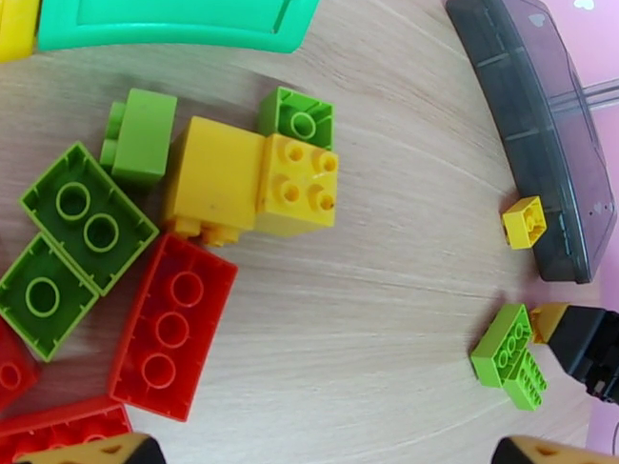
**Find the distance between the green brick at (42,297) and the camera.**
about 0.111 meters

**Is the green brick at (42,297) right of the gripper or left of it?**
left

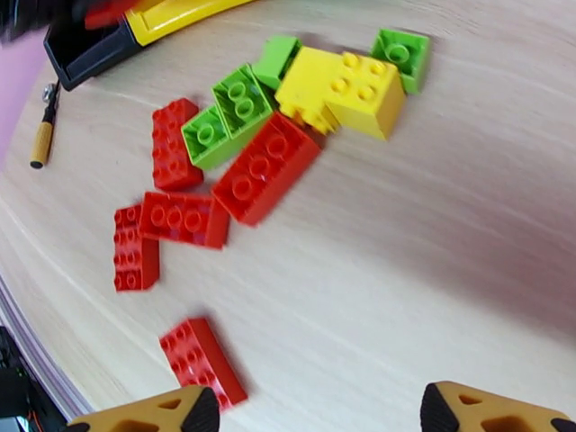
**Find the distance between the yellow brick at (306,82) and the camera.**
about 0.208 meters

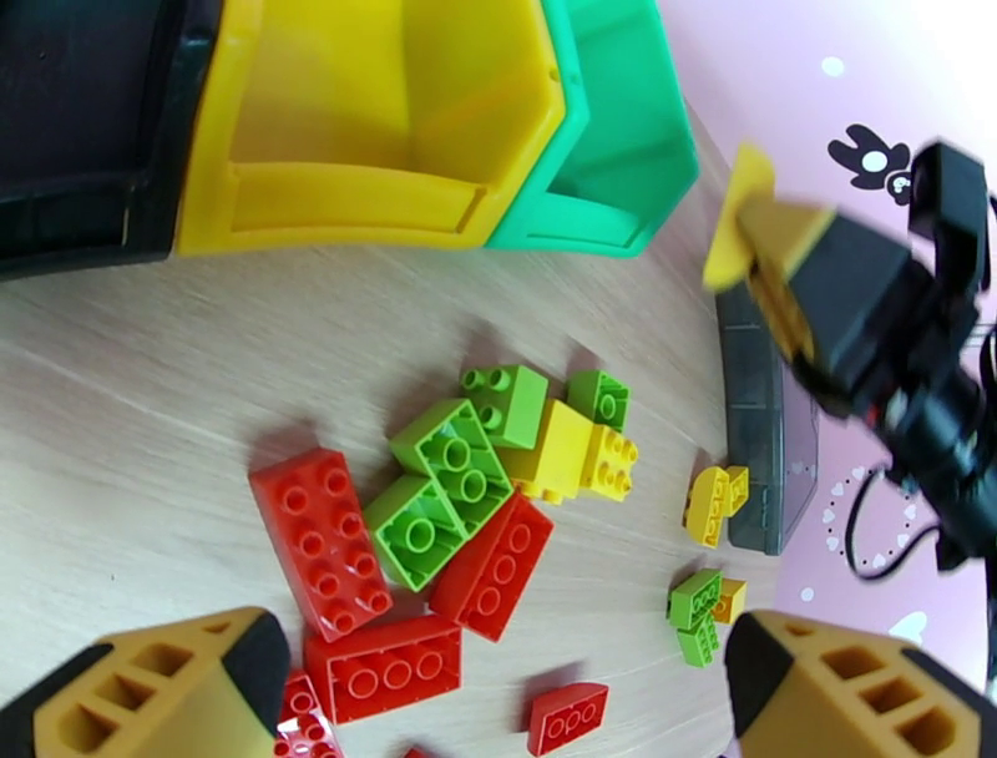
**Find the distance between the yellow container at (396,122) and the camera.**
about 0.204 meters

